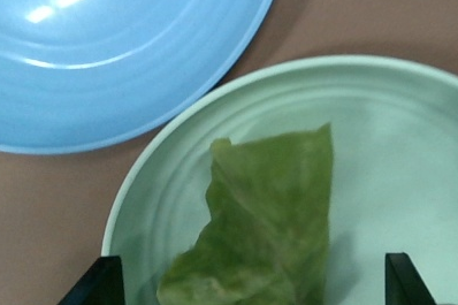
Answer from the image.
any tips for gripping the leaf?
Pinch it gently so it doesn't tear or get crushed.
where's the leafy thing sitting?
It's on the pale green plate.
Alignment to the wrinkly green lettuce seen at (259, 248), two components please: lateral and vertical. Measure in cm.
Right by 0.1 centimeters, up by 0.3 centimeters
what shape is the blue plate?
round
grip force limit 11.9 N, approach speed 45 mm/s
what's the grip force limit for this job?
11.9 N
